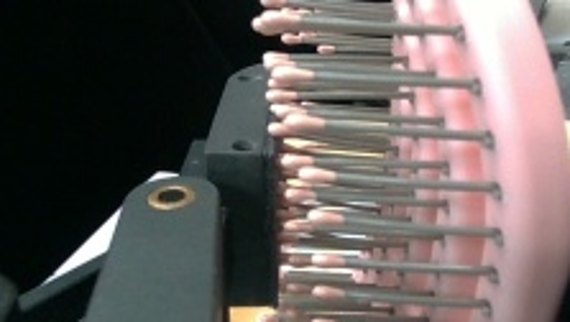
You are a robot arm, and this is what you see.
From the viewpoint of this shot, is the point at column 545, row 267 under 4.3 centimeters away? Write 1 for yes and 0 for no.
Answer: 0
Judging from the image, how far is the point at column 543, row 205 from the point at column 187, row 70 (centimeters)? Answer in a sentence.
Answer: From the point at column 543, row 205 to the point at column 187, row 70 it is 126.8 centimeters.
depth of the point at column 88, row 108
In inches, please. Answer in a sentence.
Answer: The distance between the lens and the point at column 88, row 108 is 45.9 inches.
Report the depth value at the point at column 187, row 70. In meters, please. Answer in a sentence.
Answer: The distance between the lens and the point at column 187, row 70 is 1.284 meters.
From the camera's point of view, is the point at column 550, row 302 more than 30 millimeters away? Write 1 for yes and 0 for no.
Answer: 1
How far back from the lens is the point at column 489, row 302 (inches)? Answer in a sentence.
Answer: The point at column 489, row 302 has a depth from the camera of 2.6 inches.
